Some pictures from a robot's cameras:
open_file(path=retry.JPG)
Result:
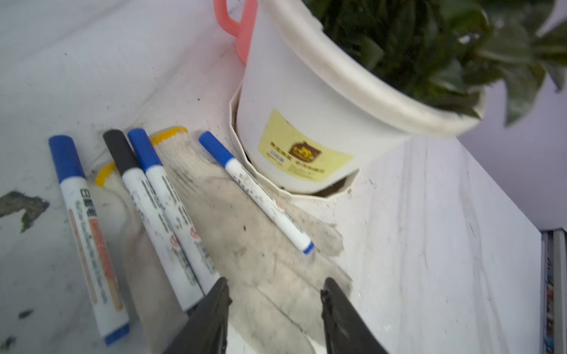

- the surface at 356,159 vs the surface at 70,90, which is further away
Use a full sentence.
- Of the surface at 356,159 and the surface at 70,90, the more distant from the viewpoint is the surface at 70,90.
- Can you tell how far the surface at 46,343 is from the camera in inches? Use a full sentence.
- The surface at 46,343 appears at a camera distance of 4.4 inches.
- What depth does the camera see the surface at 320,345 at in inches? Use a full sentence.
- Seen from the camera, the surface at 320,345 lies at a depth of 6.5 inches.
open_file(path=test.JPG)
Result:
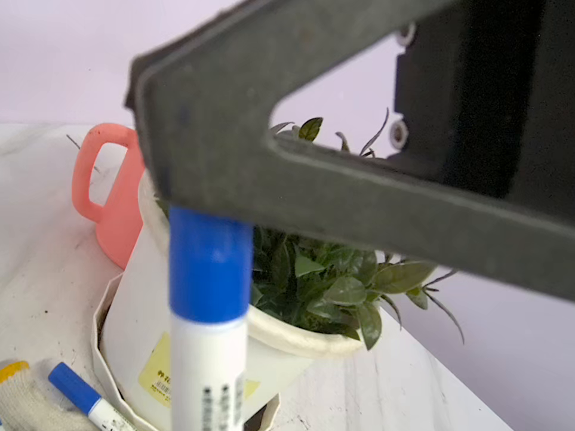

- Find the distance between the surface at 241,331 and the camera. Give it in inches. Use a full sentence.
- In this image, the depth of the surface at 241,331 is roughly 2.4 inches.
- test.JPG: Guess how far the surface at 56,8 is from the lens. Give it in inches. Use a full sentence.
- From where the picture was taken, the surface at 56,8 is about 14.9 inches away.
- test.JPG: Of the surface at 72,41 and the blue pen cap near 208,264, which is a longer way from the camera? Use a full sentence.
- Comparing the blue pen cap near 208,264 and the surface at 72,41, the more distant object is the surface at 72,41.
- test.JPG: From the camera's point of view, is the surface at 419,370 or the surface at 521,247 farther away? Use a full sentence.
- Between the surface at 521,247 and the surface at 419,370, the greater distance from the camera belongs to the surface at 419,370.
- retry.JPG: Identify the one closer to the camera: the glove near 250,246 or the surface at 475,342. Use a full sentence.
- Of the glove near 250,246 and the surface at 475,342, the camera is closer to the glove near 250,246.
